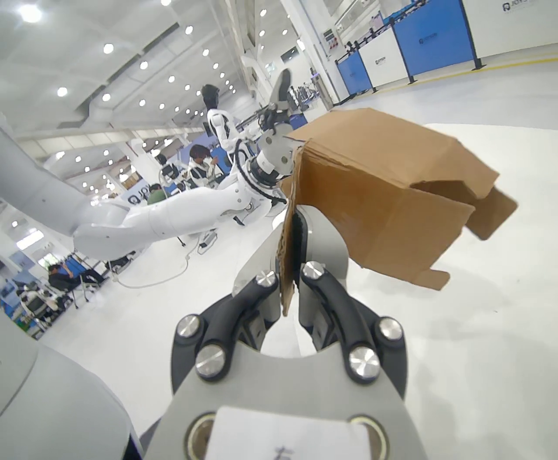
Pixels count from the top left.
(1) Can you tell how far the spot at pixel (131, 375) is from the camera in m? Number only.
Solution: 1.36
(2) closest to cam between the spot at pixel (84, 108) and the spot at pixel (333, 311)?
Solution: spot at pixel (333, 311)
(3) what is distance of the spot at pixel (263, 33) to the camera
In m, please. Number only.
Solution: 5.68
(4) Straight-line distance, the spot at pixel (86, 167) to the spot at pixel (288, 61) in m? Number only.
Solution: 6.25
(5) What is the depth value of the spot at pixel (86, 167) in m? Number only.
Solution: 5.16
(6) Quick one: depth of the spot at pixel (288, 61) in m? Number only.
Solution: 5.91
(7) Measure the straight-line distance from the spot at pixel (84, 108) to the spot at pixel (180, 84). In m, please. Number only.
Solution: 2.52
